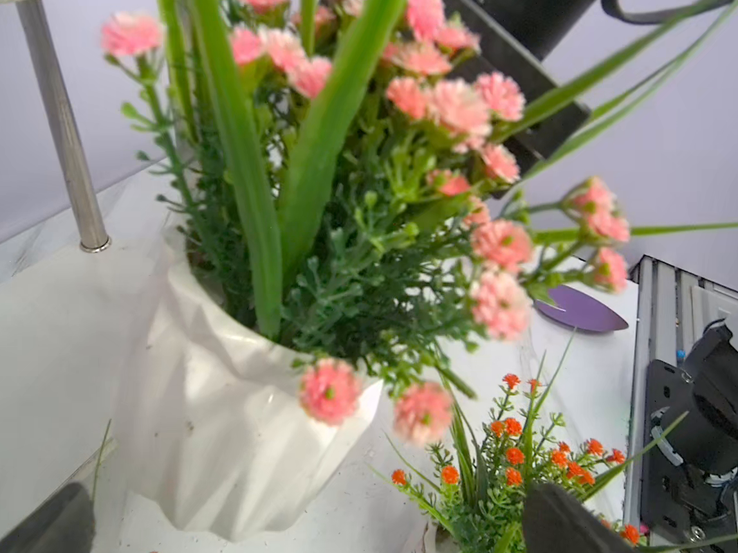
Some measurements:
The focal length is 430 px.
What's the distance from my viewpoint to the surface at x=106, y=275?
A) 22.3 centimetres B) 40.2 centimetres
B)
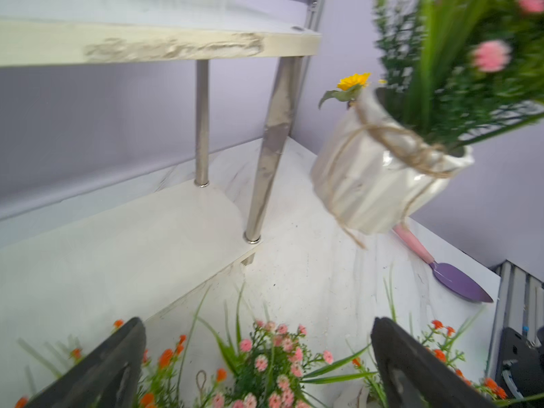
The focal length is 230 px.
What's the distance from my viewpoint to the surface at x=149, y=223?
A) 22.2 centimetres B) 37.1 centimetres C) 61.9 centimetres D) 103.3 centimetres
B)
